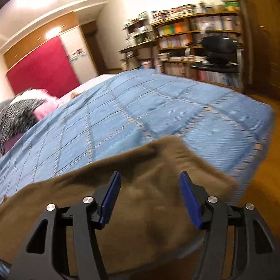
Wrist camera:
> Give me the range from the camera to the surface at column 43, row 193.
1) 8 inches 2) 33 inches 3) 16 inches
1) 8 inches
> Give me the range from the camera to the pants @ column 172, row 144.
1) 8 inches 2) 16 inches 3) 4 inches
1) 8 inches
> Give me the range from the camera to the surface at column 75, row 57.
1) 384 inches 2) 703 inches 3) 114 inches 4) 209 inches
3) 114 inches
